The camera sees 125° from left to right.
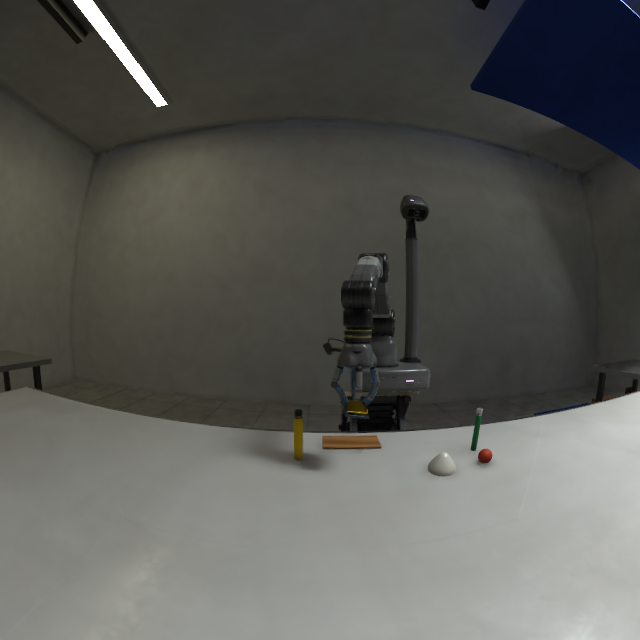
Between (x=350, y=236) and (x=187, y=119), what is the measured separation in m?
3.338

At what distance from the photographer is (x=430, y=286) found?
154.88 inches

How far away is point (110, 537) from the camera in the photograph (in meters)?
0.283

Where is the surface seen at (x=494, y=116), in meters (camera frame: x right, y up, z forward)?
(2.706, 3.156, 3.182)

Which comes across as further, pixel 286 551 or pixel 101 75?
pixel 101 75

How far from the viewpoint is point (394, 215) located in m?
3.928

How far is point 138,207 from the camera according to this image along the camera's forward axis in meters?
3.941

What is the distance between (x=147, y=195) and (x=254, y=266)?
2.341 meters

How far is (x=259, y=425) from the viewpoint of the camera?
10.068ft

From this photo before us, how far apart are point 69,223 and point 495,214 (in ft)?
24.011

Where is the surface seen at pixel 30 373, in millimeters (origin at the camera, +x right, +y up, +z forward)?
(-4536, -838, 2913)

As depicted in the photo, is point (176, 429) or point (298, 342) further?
point (298, 342)

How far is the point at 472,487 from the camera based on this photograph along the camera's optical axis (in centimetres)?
48.8

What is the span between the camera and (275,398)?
155.71 inches

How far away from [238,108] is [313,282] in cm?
299.4

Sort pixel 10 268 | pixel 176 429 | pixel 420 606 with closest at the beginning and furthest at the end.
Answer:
1. pixel 420 606
2. pixel 176 429
3. pixel 10 268

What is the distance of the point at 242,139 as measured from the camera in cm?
392.6

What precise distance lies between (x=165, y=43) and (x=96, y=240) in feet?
11.270

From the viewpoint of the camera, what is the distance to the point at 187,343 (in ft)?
12.973

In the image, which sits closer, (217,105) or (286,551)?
(286,551)

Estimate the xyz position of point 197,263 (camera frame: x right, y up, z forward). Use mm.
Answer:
(-1782, 822, 3945)

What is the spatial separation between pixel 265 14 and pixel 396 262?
11.814 feet

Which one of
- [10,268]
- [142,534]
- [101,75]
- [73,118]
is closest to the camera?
[142,534]
